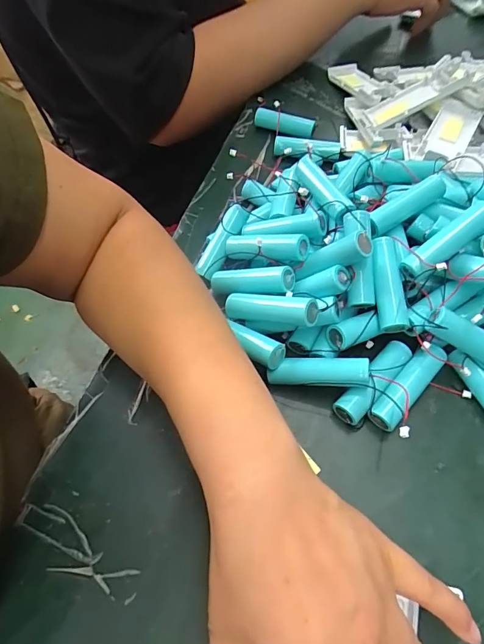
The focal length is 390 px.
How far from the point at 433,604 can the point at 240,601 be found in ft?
0.29

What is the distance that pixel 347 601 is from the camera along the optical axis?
154 mm

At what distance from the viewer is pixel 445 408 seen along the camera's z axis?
261 mm

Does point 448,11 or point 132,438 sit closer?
point 132,438

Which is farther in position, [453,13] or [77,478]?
[453,13]

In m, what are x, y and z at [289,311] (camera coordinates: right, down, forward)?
(0.030, -0.007, 0.244)

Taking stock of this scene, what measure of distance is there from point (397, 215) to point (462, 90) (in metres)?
0.20

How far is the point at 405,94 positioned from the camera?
405 millimetres

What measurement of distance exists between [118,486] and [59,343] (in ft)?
3.28

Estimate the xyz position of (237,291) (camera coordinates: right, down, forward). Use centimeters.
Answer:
(-0.3, -2.2, 28.0)

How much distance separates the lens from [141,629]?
0.20m

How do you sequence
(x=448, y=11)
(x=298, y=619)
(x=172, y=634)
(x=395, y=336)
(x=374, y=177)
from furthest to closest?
(x=448, y=11), (x=374, y=177), (x=395, y=336), (x=172, y=634), (x=298, y=619)

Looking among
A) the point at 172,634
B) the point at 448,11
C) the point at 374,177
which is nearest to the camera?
the point at 172,634

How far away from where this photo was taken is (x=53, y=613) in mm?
208

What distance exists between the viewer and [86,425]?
26.3 centimetres

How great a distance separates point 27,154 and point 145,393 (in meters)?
0.16

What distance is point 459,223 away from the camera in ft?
0.84

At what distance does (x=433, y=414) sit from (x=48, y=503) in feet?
0.82

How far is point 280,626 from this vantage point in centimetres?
14.7

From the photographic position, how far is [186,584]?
0.21 meters

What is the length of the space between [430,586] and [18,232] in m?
0.26

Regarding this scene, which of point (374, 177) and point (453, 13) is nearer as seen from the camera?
point (374, 177)

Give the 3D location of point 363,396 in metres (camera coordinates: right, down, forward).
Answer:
(0.077, 0.047, 0.247)
